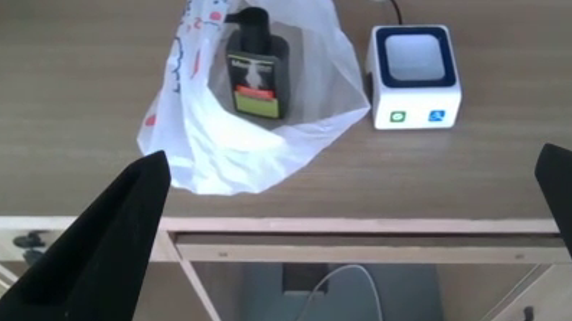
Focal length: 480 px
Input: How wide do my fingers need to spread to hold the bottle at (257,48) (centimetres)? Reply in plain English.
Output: The real width of the bottle at (257,48) is roughly 6.2 centimetres.
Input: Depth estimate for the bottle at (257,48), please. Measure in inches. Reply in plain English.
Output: The bottle at (257,48) lies at roughly 19.2 inches from the camera.
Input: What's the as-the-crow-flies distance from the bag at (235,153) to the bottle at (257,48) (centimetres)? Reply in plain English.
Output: The distance separating the bag at (235,153) and the bottle at (257,48) is roughly 11.8 centimetres.
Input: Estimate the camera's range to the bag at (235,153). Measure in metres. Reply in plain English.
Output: The bag at (235,153) has a depth from the camera of 0.444 metres.
